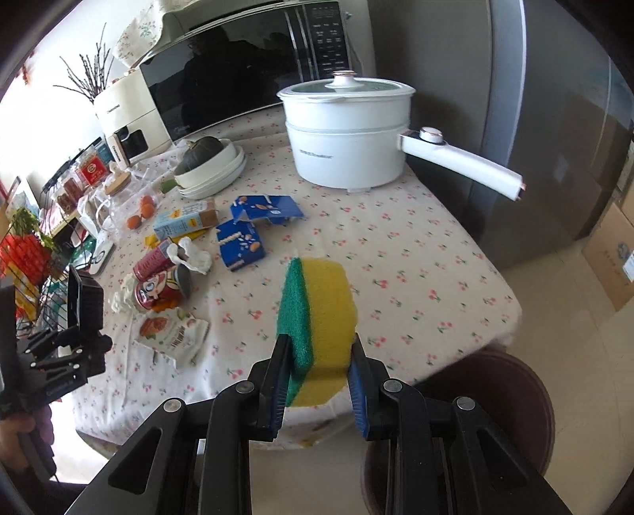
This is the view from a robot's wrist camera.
Measure the straight-line distance from pixel (185, 367) to pixel (333, 135). Use millimeters. Format: JSON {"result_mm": 378}
Find the distance between pixel (333, 135) and the camera. Use millimeters. Format: JSON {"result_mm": 313}
Distance between pixel (298, 174) and pixel (397, 304) please
Use millimeters. Format: JSON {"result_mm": 337}
How far does pixel (510, 198) sit from pixel (388, 211) in millimeters? Format: JSON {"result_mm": 198}
